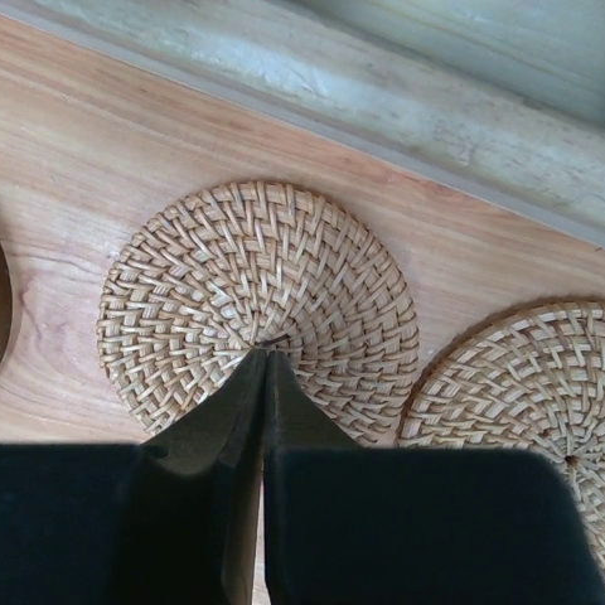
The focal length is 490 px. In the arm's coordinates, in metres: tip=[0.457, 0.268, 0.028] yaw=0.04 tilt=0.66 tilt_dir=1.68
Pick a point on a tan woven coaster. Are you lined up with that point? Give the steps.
Tan woven coaster: at (247, 265)
Where the gripper would land if lowered vertically: (267, 359)
Error right in the picture ≈ -0.005 m
Error up in the picture ≈ 0.030 m
Picture right, in the arm's axes = (cos(yaw), sin(yaw)) = (cos(0.04), sin(0.04)) = (0.999, 0.040)
Picture up, in the arm's axes = (-sin(yaw), cos(yaw)) = (-0.040, 0.999)
Move = error right * picture right + error up * picture up = -0.005 * (0.999, 0.040) + 0.030 * (-0.040, 0.999) = (-0.006, 0.030) m
Target = tip + move = (0.457, 0.268) + (-0.006, 0.030) = (0.451, 0.298) m
Length of the move = sqrt((-0.006)^2 + 0.030^2) = 0.031 m
Lined up (within 0.02 m)? 0.031 >= 0.02, so no
